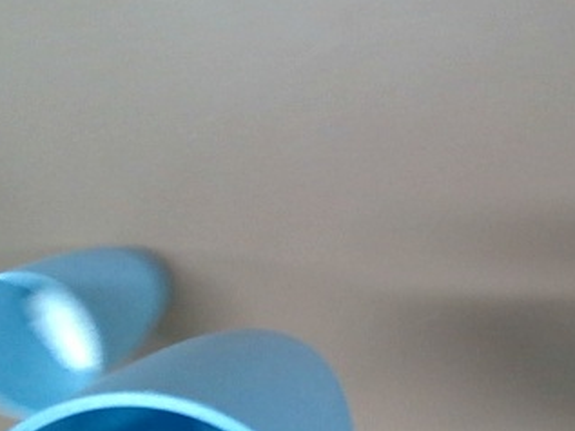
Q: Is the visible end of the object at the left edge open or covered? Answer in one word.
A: Open
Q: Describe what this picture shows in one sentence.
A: Two light blue, hollow, cup-like objects sit in the lower left against a plain beige-grey surface, with soft shadows to the right.
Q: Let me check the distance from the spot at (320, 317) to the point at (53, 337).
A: 15.9 cm
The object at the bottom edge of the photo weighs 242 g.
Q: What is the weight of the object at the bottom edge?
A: It weighs 242 g.
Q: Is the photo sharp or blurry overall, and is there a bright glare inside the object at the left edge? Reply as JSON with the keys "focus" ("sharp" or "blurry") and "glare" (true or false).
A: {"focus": "blurry", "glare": true}
